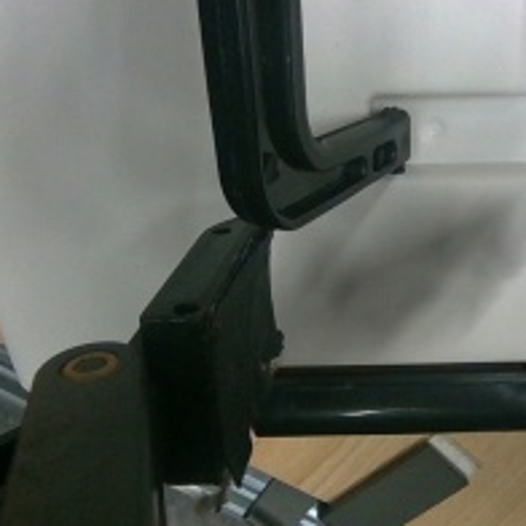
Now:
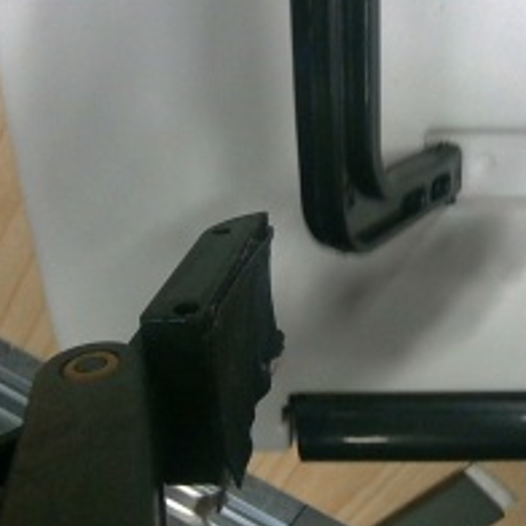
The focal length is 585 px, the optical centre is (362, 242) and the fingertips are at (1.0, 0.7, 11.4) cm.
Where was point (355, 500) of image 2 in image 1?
[319, 470]
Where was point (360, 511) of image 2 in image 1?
[325, 481]
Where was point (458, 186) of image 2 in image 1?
[407, 154]
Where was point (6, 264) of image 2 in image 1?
out of view
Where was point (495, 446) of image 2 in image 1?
[457, 419]
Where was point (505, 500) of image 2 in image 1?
[469, 468]
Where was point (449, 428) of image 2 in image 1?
[407, 401]
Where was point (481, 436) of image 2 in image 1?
[443, 408]
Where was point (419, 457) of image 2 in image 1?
[378, 430]
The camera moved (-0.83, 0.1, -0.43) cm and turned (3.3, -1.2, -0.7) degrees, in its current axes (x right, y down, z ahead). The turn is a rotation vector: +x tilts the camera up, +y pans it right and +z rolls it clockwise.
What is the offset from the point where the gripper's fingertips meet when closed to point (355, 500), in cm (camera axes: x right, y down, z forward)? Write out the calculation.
Same point in image 1: (319, 470)
Lens distortion: small
Corrected for the turn = (319, 470) rotated by (-3.3, 1.2, 0.7) degrees = (327, 509)
Shift in x = 327 - 355 = -28 px
Pixels from centre = 327 - 362 = -35 px
Depth = (focal length · move right - pixels from centre · move ahead) / shift = (585 · (-0.83) - (-35) · (-0.43)) / (-28) = (-485.55 - 15.05) / (-28) = -500.6 / (-28) = 17.9 cm
Right of the camera = (x - centre x) · depth / focal length = (355 - 362) · 17.9 / 585 = -0.2 cm
Down from the camera = (y - centre y) · depth / focal length = (500 - 242) · 17.9 / 585 = 7.9 cm
Offset = (right, down, depth) - fingertips = (-0.2, 7.9, 17.9) - (1.0, 0.7, 11.4) = (-1.2, 7.2, 6.5) cm
Between the fingers? no
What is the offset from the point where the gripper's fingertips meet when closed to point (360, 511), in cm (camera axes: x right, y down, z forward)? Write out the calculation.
Same point in image 1: (325, 481)
Lens distortion: small
Corrected for the turn = (325, 481) rotated by (-3.3, 1.2, 0.7) degrees = (333, 521)
Shift in x = 333 - 360 = -27 px
Pixels from centre = 333 - 362 = -29 px
Depth = (focal length · move right - pixels from centre · move ahead) / shift = (585 · (-0.83) - (-29) · (-0.43)) / (-27) = (-485.55 - 12.47) / (-27) = -498.02 / (-27) = 18.4 cm
Right of the camera = (x - centre x) · depth / focal length = (360 - 362) · 18.4 / 585 = -0.1 cm
Down from the camera = (y - centre y) · depth / focal length = (511 - 242) · 18.4 / 585 = 8.5 cm
Offset = (right, down, depth) - fingertips = (-0.1, 8.5, 18.4) - (1.0, 0.7, 11.4) = (-1.1, 7.8, 7.0) cm
Between the fingers? no
